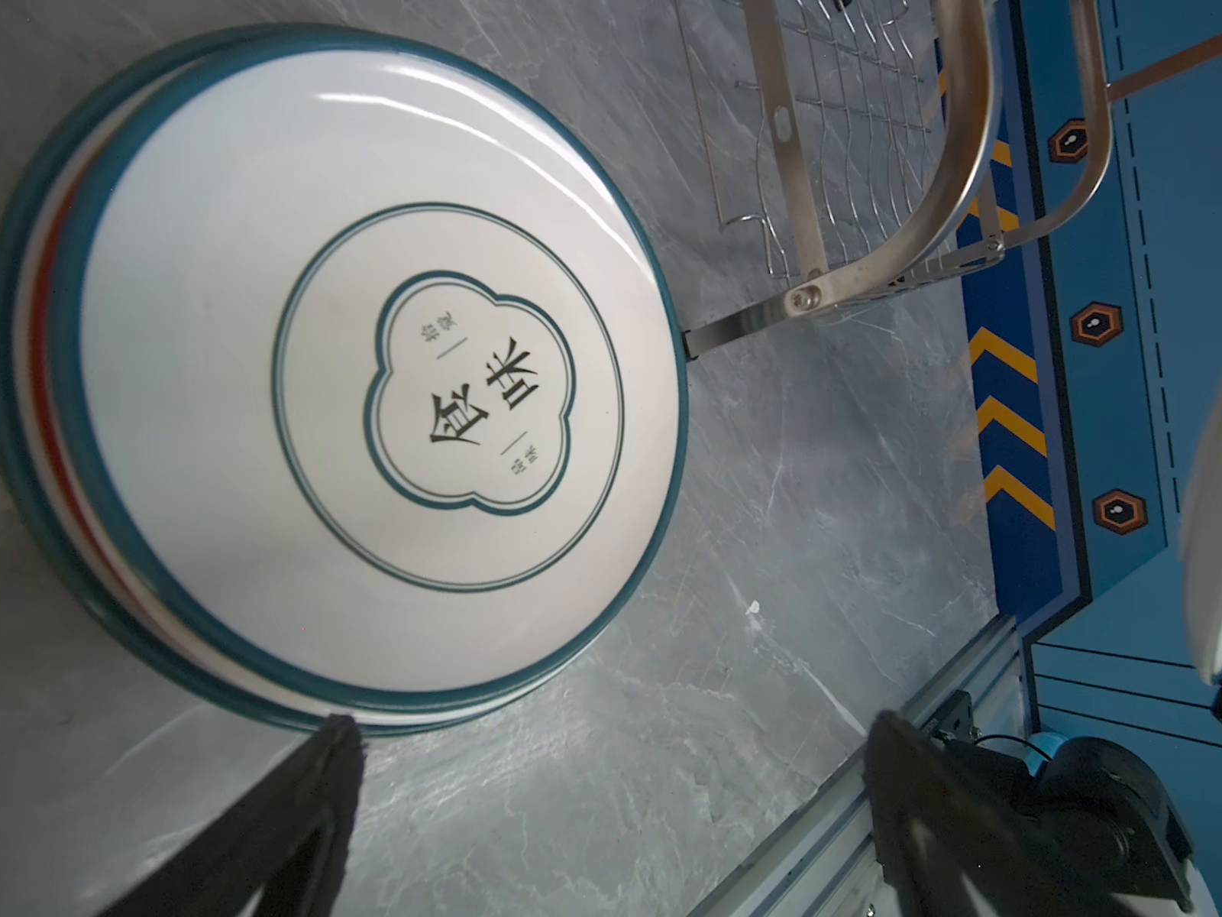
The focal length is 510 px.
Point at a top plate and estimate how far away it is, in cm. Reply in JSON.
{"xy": [369, 354], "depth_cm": 14.7}
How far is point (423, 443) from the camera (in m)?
0.155
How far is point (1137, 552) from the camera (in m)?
0.565
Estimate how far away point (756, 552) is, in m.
0.311
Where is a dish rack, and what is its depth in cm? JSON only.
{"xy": [873, 141], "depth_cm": 47.7}
